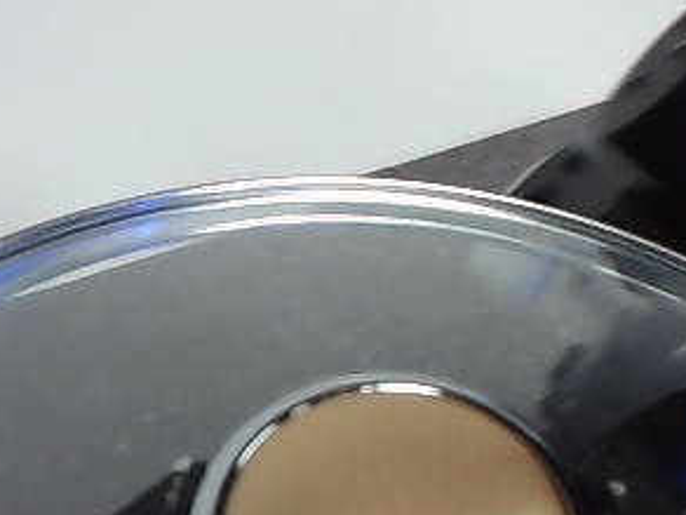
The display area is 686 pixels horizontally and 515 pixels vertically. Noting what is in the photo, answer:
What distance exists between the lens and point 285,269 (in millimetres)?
202

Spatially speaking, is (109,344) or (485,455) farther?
(109,344)

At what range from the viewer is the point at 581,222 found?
212mm

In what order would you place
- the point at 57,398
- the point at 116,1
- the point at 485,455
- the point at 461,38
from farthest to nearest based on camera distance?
the point at 461,38
the point at 116,1
the point at 57,398
the point at 485,455

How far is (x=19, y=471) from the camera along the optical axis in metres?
0.172

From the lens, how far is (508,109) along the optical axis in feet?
3.419

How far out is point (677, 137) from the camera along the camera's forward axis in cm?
27.4

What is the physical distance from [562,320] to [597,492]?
0.086 meters

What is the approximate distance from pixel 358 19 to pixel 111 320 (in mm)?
755

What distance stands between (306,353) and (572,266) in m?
0.057

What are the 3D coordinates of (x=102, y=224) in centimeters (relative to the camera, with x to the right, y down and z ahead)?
(-4.5, -0.6, 20.4)

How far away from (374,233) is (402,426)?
3.97 inches

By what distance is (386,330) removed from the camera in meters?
0.194

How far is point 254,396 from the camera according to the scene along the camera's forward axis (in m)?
0.183

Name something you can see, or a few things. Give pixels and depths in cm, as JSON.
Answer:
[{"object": "lid", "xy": [50, 393], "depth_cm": 18.2}]

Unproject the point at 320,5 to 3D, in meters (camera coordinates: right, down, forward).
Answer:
(-0.018, -0.208, 0.889)

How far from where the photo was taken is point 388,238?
0.209 metres

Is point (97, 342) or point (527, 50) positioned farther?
point (527, 50)
